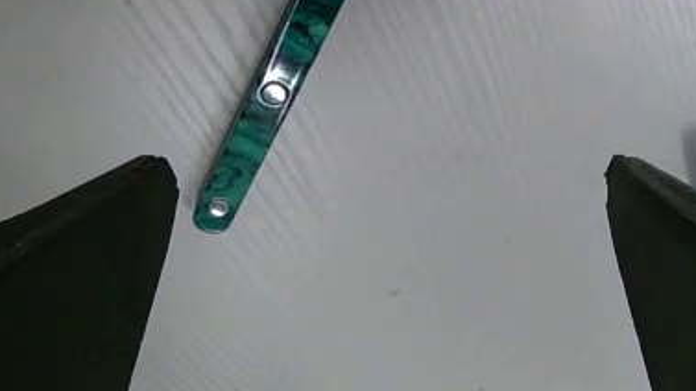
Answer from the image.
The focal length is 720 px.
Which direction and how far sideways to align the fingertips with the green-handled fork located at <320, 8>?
0.7 in to the left.
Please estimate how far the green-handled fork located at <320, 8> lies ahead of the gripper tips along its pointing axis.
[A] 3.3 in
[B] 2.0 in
[B] 2.0 in
